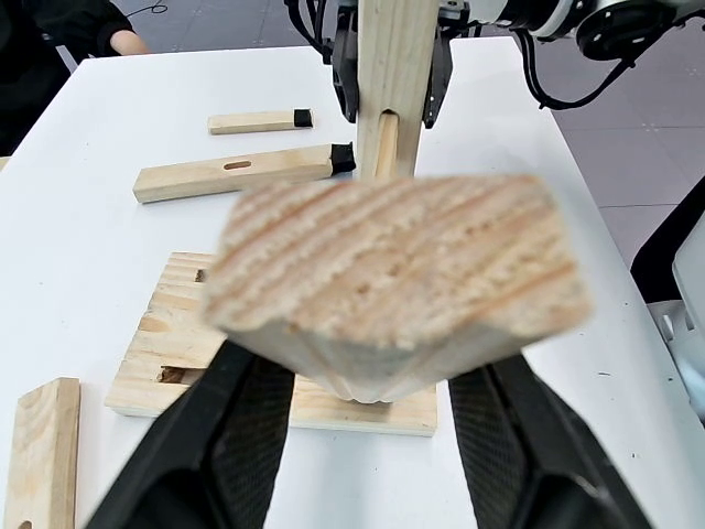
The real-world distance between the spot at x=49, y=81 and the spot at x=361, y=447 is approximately 43 inches.
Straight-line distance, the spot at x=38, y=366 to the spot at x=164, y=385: 5 inches.
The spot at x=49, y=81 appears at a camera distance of 30 inches.
